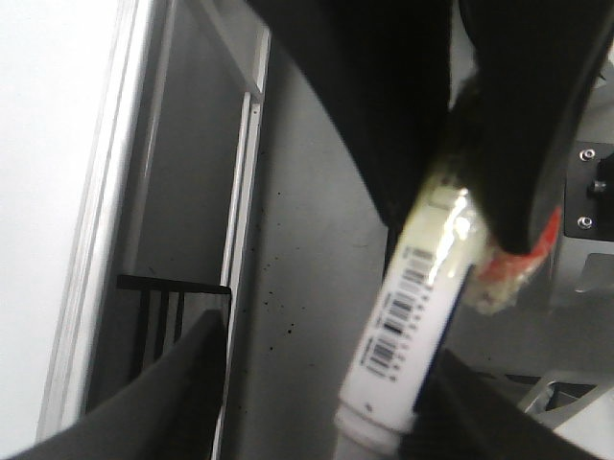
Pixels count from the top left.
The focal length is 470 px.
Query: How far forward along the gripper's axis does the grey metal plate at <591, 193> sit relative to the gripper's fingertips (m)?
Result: roughly 0.206 meters
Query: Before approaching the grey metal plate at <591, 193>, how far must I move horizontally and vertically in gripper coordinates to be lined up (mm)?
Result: 195 millimeters right and 30 millimeters down
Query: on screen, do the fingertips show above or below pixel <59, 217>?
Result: below
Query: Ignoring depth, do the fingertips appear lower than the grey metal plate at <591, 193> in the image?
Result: yes
